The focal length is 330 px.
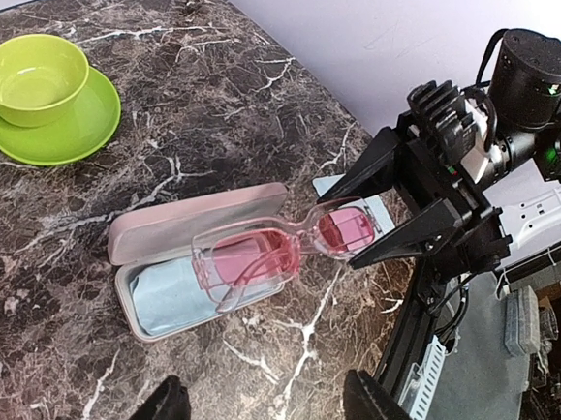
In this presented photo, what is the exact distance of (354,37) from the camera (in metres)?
0.60

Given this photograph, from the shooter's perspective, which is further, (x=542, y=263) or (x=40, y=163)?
(x=542, y=263)

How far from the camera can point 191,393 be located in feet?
0.82

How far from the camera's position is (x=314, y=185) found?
45.9cm

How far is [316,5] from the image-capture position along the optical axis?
60.0 centimetres

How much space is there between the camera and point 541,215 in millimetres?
382

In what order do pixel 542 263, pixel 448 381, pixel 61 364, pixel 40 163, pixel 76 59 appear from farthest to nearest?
pixel 542 263 → pixel 448 381 → pixel 76 59 → pixel 40 163 → pixel 61 364

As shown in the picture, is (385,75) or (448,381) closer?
(448,381)

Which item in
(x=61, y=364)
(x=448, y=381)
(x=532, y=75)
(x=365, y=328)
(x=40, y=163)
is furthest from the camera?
(x=448, y=381)

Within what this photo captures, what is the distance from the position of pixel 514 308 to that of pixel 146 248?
0.80 meters

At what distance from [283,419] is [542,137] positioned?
1.163 feet

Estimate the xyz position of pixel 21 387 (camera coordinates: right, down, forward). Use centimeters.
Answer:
(-19.5, 13.6, 17.3)

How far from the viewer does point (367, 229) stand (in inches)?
9.21

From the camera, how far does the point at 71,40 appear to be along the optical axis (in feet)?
1.12

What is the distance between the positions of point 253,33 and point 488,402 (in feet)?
2.75

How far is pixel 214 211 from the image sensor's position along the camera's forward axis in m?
0.25

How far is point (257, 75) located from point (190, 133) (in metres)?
0.20

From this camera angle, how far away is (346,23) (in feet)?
1.95

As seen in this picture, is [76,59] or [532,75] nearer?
[532,75]

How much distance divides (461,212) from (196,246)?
0.17 meters

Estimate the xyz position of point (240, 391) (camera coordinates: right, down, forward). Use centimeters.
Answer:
(-3.5, 16.7, 27.4)

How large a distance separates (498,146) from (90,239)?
1.151 feet

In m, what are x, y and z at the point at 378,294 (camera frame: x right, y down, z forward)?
(0.134, 0.115, 0.432)
